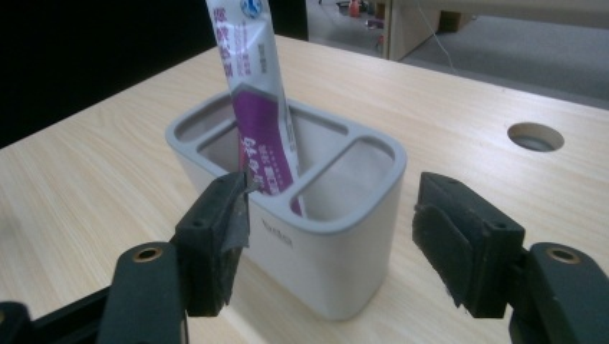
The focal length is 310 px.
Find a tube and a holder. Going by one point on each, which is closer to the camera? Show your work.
Tube: at (254, 108), depth ≈ 18.9 cm
Holder: at (316, 237), depth ≈ 13.8 cm
Comparison: 13.8 < 18.9
Closer: holder
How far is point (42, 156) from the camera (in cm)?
40.4
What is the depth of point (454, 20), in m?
2.034
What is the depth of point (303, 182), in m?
0.159
